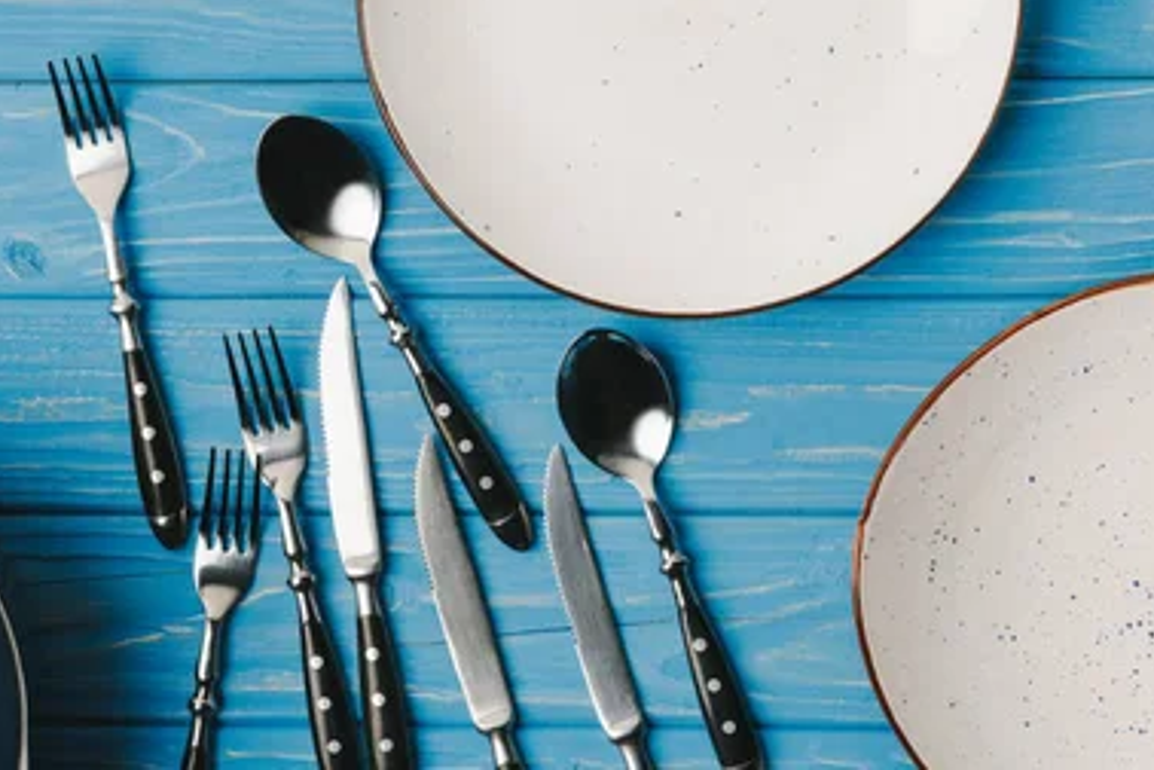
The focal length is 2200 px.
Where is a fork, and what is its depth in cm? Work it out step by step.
Position in the image: (105, 194)
Opposite edges: (74, 59), (178, 548)
Size in pixels = sqrt((178 - 74)**2 + (548 - 59)**2) = 500 px
Physical size ~ 20.6 cm
Depth = focal length * physical size / size in pixels = 2200 * 20.6 / 500 = 90.6 cm
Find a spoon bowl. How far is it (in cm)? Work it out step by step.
Position in the image: (618, 404)
Opposite edges: (587, 334), (651, 490)
Size in pixels = sqrt((651 - 587)**2 + (490 - 334)**2) = 169 px
Physical size ~ 6.8 cm
Depth = focal length * physical size / size in pixels = 2200 * 6.8 / 169 = 88.5 cm
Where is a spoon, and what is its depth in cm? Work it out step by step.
Position in the image: (349, 233)
Opposite edges: (279, 120), (526, 548)
Size in pixels = sqrt((526 - 279)**2 + (548 - 120)**2) = 494 px
Physical size ~ 20.2 cm
Depth = focal length * physical size / size in pixels = 2200 * 20.2 / 494 = 90.0 cm
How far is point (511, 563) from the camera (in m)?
0.904
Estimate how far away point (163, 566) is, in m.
0.911
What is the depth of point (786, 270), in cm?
88.3
